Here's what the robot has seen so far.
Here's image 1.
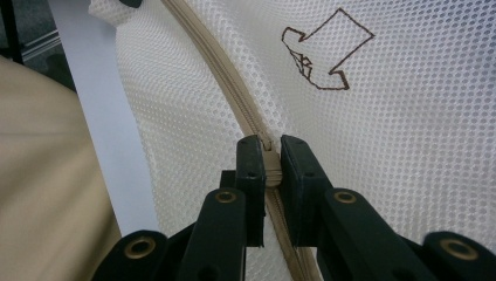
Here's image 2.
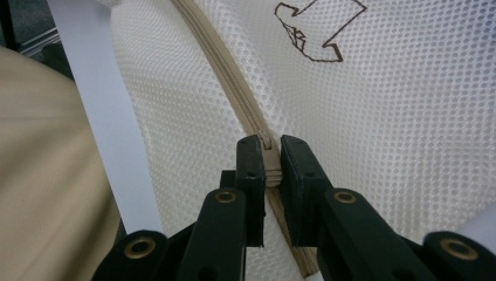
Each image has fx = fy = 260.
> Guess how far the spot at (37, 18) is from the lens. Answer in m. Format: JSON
{"estimate_m": 1.073}
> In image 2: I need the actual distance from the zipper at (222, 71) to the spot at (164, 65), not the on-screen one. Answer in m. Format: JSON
{"estimate_m": 0.048}
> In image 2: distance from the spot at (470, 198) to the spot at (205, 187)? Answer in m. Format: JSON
{"estimate_m": 0.118}
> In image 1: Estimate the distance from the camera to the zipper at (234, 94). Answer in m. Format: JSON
{"estimate_m": 0.115}
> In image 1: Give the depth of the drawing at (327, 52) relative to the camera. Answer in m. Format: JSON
{"estimate_m": 0.179}
